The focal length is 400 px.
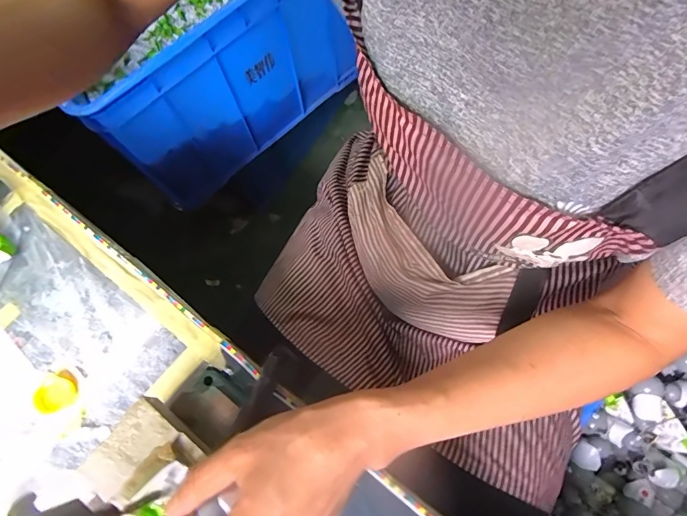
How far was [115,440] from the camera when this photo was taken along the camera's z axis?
0.899ft

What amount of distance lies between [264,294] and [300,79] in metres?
0.532

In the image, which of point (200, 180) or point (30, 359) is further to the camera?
point (200, 180)

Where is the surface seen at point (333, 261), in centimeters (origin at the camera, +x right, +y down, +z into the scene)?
(-1.2, 0.4, 49.9)

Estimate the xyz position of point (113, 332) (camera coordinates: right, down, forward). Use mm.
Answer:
(-196, 64, 342)

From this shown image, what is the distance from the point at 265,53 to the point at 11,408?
644 millimetres

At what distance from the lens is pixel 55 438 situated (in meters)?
0.321

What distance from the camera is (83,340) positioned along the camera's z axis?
1.132 ft

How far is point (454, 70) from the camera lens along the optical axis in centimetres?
21.5

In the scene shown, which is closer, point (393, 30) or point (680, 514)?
point (393, 30)

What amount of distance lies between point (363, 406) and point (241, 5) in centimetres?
62.9

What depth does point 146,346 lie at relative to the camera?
34.0 centimetres

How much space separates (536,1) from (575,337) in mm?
216

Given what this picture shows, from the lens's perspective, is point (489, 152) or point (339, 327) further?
point (339, 327)

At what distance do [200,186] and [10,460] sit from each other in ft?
2.056

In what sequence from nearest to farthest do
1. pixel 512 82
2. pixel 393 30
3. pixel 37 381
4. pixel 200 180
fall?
pixel 512 82 → pixel 393 30 → pixel 37 381 → pixel 200 180

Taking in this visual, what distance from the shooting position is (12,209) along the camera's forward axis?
387mm

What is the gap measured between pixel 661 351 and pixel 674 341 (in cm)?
1.1

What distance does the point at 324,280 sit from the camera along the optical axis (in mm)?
501

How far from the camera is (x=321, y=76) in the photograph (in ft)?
2.917

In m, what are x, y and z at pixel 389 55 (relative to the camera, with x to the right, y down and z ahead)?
(0.026, -0.114, 0.224)

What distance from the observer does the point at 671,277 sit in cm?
23.5

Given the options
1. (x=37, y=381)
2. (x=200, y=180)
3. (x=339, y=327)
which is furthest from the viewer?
(x=200, y=180)
